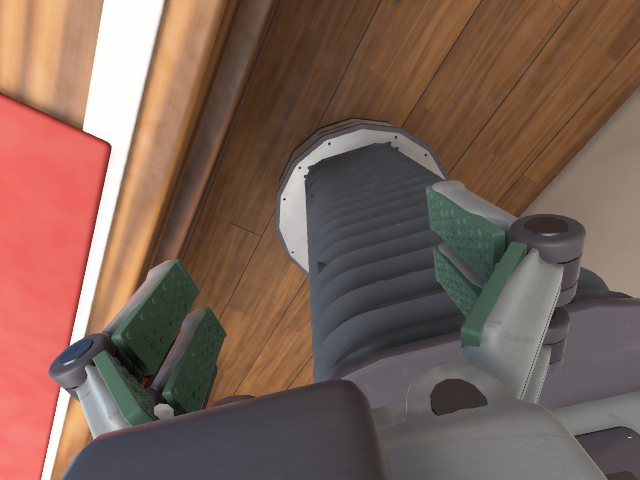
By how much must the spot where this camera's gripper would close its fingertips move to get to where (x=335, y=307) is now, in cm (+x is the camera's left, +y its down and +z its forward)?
(-1.9, 5.8, 16.7)

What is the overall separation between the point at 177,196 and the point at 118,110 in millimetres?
125

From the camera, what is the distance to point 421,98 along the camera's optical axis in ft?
3.331

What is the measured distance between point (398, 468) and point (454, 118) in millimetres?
1229

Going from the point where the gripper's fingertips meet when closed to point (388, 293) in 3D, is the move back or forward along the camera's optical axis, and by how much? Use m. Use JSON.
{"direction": "forward", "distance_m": 0.155}

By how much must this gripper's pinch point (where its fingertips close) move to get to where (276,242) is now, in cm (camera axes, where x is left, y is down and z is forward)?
(19.1, -0.3, 112.0)

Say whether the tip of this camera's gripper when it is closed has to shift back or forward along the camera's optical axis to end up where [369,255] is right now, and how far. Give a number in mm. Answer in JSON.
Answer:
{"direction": "forward", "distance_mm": 221}

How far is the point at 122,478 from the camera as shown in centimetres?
2.5

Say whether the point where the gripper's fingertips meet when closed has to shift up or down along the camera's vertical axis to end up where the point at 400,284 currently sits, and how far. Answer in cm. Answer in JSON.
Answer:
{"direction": "down", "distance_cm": 3.2}

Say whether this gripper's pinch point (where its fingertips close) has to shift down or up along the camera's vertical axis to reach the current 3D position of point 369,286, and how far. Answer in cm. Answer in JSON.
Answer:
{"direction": "down", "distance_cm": 3.5}

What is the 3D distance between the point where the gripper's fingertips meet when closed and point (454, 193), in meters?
0.068

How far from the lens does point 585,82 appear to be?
1023 mm

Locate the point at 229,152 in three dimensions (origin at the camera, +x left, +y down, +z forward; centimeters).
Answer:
(34.1, -32.9, 106.3)

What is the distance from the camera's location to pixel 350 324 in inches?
10.51

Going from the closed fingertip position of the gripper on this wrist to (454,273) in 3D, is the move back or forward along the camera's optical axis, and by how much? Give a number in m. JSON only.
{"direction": "back", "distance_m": 0.021}

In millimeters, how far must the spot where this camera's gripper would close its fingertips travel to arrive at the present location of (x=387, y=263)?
207

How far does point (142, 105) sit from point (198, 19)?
3.94 inches

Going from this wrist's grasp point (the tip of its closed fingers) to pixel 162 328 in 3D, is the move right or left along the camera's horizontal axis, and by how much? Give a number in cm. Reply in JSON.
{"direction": "left", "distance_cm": 5.7}

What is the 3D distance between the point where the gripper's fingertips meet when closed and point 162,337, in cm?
6.7

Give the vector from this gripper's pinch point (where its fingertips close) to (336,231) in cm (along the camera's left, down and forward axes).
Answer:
(-2.8, -2.7, 29.4)
